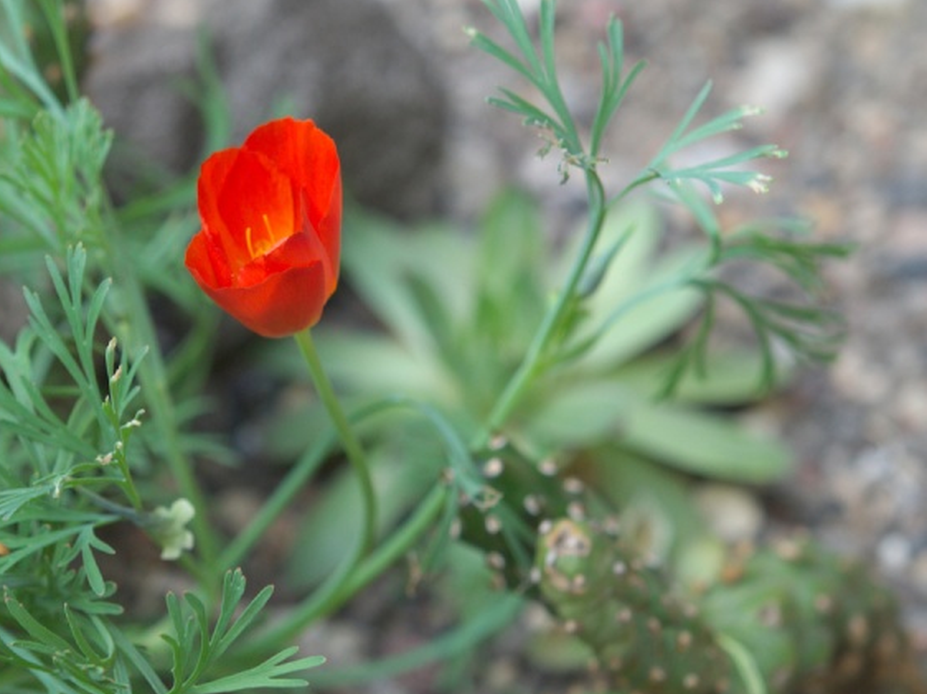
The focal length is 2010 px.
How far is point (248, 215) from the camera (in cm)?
31.1
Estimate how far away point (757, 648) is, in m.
0.375
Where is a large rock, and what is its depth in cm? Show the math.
Position in the image: (294, 76)
Opposite edges: (99, 53), (446, 109)
Apparent size = √((446 - 99)² + (109 - 53)²) = 351 px
Actual size ≈ 8.8 cm
Distance = focal length × actual size / apparent size = 2010 × 8.8 / 351 = 50.4 cm
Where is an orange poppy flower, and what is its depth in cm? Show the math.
Position in the image: (271, 228)
Opposite edges: (258, 333), (282, 119)
Apparent size = √((282 - 258)² + (333 - 119)²) = 215 px
Actual size ≈ 3.2 cm
Distance = focal length × actual size / apparent size = 2010 × 3.2 / 215 = 29.9 cm
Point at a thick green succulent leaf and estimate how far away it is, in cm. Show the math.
Position in the image: (705, 444)
Opposite edges: (624, 422), (789, 467)
Apparent size = √((789 - 624)² + (467 - 422)²) = 171 px
Actual size ≈ 3.9 cm
Distance = focal length × actual size / apparent size = 2010 × 3.9 / 171 = 45.8 cm
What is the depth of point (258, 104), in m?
0.490
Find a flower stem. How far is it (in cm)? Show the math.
Position in the image: (553, 312)
Opposite edges: (497, 431), (599, 180)
Apparent size = √((599 - 497)² + (431 - 180)²) = 271 px
Actual size ≈ 4.6 cm
Distance = focal length × actual size / apparent size = 2010 × 4.6 / 271 = 34.1 cm
